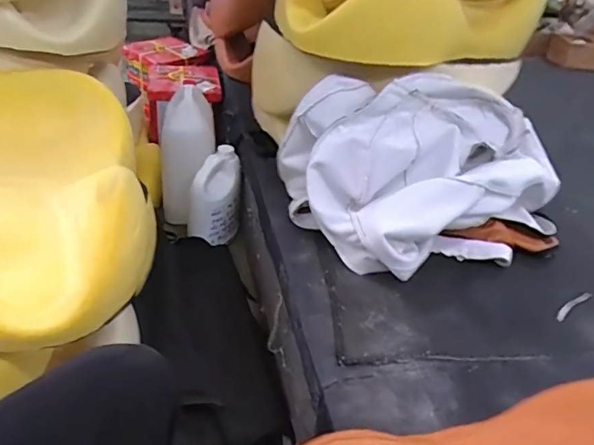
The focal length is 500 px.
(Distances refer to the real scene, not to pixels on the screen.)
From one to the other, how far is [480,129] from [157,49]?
1.283 m

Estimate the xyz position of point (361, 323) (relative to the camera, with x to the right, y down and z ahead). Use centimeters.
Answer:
(10.9, 17.3, 86.0)

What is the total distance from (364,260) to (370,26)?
48.0cm

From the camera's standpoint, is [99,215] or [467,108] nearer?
[99,215]

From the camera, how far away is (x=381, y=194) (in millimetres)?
983

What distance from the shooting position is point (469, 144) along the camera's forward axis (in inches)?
38.72

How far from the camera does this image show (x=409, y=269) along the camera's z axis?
902 millimetres

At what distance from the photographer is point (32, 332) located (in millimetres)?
704

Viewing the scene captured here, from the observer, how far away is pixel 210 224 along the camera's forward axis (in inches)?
53.05

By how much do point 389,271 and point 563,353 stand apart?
30.3 cm

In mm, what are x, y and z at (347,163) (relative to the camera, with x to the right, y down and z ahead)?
(96, -115, 973)

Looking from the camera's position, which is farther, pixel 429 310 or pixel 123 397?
pixel 429 310

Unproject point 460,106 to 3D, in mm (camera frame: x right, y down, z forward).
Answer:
(322, -229, 1015)

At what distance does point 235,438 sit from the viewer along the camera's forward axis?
955mm

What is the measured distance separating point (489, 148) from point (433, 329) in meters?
0.370

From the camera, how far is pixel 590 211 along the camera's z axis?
124.4 centimetres

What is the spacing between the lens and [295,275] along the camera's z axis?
93.8cm

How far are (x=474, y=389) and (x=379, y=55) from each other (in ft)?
2.336

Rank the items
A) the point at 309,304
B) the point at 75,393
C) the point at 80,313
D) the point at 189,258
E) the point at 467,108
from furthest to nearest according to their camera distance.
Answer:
1. the point at 189,258
2. the point at 467,108
3. the point at 309,304
4. the point at 80,313
5. the point at 75,393

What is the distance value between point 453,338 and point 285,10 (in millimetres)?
748

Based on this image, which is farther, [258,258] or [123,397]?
[258,258]

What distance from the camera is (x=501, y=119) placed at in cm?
101.6

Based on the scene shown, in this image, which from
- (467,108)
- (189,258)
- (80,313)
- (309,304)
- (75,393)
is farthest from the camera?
(189,258)
